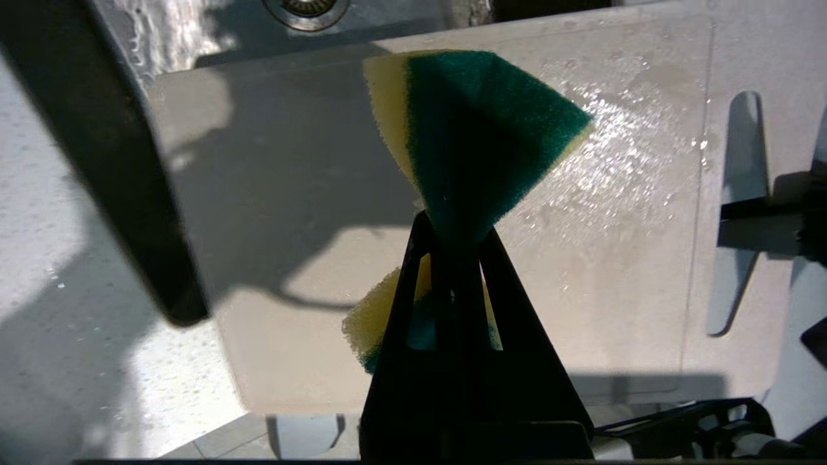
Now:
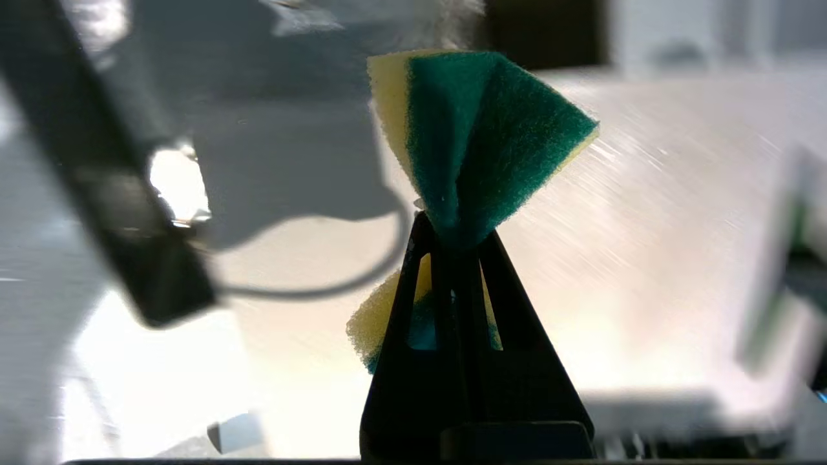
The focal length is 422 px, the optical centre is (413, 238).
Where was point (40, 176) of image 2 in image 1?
[80, 194]
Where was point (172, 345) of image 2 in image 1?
[196, 344]
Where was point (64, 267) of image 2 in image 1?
[101, 272]
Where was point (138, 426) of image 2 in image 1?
[170, 419]
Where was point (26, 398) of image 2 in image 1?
[76, 389]
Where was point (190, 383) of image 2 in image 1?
[214, 380]
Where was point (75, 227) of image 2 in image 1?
[109, 237]
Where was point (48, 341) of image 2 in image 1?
[91, 338]
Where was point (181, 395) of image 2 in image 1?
[207, 391]
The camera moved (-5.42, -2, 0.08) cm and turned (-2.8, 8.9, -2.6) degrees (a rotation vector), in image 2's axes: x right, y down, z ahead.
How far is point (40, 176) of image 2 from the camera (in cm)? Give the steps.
Same point in image 1: (80, 194)
Lens distortion: small
Without the rotation = (80, 194) rotated by (2.8, -8.9, 2.6) degrees = (-42, 145)
Parallax in x = -42 - 40 = -82 px
Pixels from centre = -42 - 413 = -455 px
Depth = (focal length * move right - pixels from centre * move ahead) / parallax = (422 * (-5.42) - (-455) * 0.08) / (-82) = (-2287.24 - (-36.4)) / (-82) = -2250.84 / (-82) = 27.4 cm
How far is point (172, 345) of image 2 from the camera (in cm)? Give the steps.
Same point in image 1: (196, 344)
Lens distortion: small
Without the rotation = (196, 344) rotated by (2.8, -8.9, 2.6) degrees = (104, 319)
Parallax in x = 104 - 172 = -68 px
Pixels from centre = 104 - 413 = -309 px
Depth = (focal length * move right - pixels from centre * move ahead) / parallax = (422 * (-5.42) - (-309) * 0.08) / (-68) = (-2287.24 - (-24.72)) / (-68) = -2262.52 / (-68) = 33.3 cm
